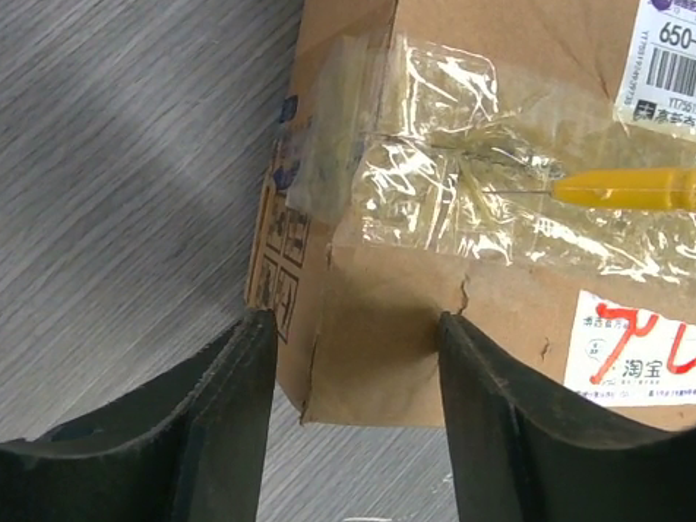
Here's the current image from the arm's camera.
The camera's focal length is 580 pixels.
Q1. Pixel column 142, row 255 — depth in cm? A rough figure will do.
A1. 21

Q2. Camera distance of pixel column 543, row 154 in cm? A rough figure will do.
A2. 15

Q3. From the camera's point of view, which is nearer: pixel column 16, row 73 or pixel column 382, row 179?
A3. pixel column 382, row 179

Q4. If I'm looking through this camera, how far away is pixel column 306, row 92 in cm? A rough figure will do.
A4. 18

